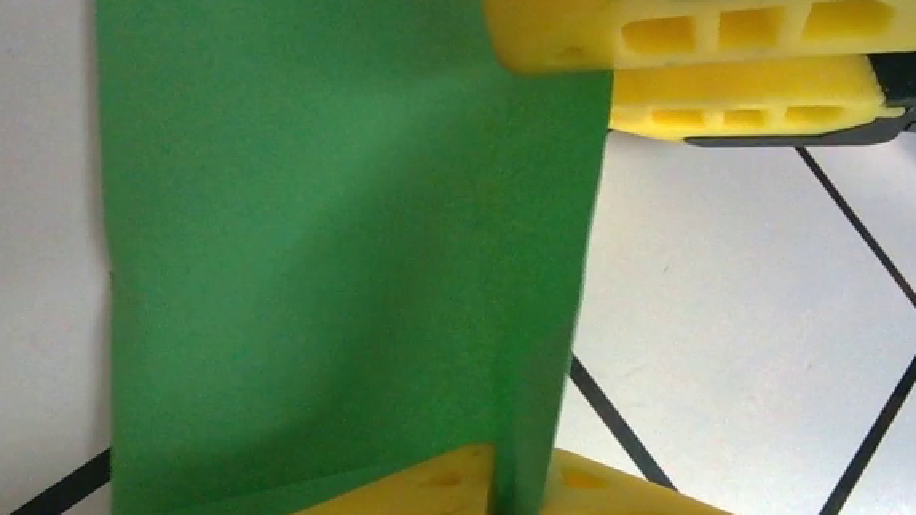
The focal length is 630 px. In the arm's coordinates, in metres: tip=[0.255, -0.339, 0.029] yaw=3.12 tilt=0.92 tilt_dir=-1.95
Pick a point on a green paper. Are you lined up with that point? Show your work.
Green paper: pixel (348, 206)
Where the gripper would land if it went straight down: (464, 482)
Offset right in the picture ≈ -0.025 m
Offset up in the picture ≈ 0.047 m
Picture right, in the arm's axes = (cos(yaw), sin(yaw)) = (cos(3.12), sin(3.12)) = (-1.000, 0.022)
Picture up, in the arm's axes = (-sin(yaw), cos(yaw)) = (-0.022, -1.000)
Move = offset right × picture right + offset up × picture up = -0.025 × (-1.000, 0.022) + 0.047 × (-0.022, -1.000) = (0.024, -0.048) m
Target = tip + move = (0.255, -0.339) + (0.024, -0.048) = (0.279, -0.387) m
Length of the move = √(0.024² + (-0.048)²) = 0.054 m
Lined up (within 0.02 m)? 0.054 ≥ 0.02, so no
